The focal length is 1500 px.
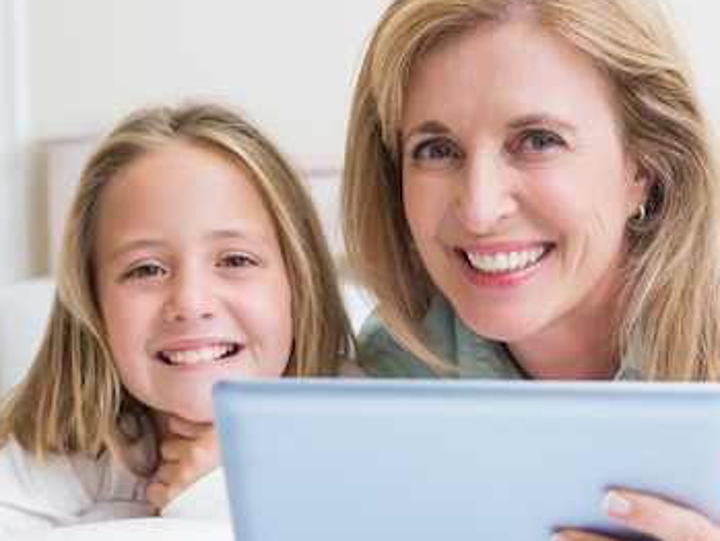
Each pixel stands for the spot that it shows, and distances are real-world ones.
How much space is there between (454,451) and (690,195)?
49 centimetres

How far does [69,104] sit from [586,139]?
4.94ft

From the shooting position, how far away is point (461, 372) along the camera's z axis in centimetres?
134

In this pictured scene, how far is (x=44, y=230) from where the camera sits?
8.20 ft

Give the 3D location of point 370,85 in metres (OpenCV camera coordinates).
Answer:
(0.01, -0.15, 1.26)

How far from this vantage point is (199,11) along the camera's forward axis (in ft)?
8.17

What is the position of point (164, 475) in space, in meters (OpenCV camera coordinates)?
(-0.18, 0.19, 1.38)

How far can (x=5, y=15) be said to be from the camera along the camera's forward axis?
248 centimetres

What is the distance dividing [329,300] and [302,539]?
595mm

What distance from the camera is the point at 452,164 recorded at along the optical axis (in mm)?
1196

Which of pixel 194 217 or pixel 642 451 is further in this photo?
pixel 194 217

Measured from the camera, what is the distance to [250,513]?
0.85 m

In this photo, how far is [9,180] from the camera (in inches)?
98.0

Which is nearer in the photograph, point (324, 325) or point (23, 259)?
point (324, 325)

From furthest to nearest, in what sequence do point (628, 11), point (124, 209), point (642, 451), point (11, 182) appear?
point (11, 182) → point (124, 209) → point (628, 11) → point (642, 451)

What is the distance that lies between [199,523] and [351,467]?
292mm

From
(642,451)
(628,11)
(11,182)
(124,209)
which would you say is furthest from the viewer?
(11,182)

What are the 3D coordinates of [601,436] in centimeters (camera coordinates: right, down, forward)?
(13, 9, 77)

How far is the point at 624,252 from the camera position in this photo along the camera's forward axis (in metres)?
1.26

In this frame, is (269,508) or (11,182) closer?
(269,508)

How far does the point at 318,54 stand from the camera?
2476mm

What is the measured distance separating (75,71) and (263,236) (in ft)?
4.01

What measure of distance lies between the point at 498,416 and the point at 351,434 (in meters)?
0.08
